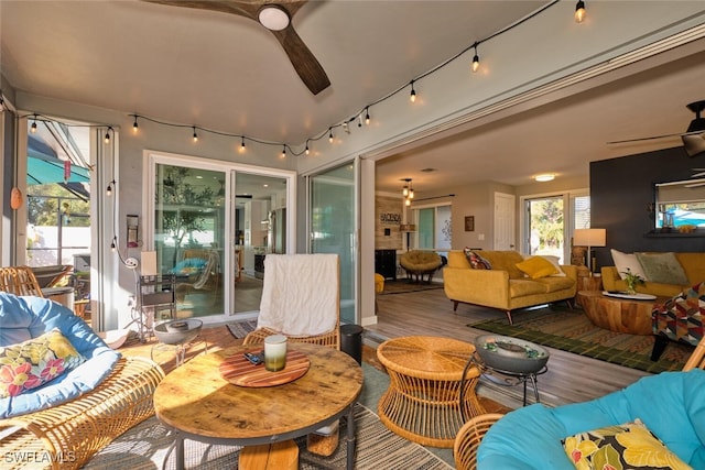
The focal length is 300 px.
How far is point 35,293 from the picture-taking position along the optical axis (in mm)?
2201

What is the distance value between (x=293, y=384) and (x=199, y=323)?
49.0 inches

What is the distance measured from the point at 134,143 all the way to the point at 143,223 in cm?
101

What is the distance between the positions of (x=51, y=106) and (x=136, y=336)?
2738 mm

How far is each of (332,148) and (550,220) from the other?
6.04 meters

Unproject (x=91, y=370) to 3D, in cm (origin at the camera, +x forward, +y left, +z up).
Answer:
(169, 146, -76)

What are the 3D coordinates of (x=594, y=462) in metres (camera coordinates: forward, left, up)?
(0.82, -0.65, -0.62)

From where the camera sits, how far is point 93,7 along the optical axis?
2018 millimetres

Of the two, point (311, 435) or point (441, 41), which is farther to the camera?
point (441, 41)

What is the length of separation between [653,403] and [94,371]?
2.51 metres

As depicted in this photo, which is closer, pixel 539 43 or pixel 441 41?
pixel 539 43

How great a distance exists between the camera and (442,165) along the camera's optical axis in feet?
19.2

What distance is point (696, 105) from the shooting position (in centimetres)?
311

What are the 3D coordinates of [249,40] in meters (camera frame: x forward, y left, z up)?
(2.35, 0.80, 1.51)

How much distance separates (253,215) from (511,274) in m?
4.24

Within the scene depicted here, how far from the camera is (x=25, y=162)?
3.17 meters

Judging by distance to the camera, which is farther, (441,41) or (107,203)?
(107,203)

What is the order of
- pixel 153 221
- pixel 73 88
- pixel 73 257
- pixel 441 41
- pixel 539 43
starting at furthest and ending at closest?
pixel 73 257
pixel 153 221
pixel 73 88
pixel 441 41
pixel 539 43

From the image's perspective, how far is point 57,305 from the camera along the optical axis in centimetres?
195

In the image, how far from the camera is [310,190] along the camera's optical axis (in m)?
4.95

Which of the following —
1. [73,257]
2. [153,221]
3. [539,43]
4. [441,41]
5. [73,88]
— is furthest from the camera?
[73,257]

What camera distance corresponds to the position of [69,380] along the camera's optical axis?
1.60 metres

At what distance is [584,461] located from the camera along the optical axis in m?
0.83
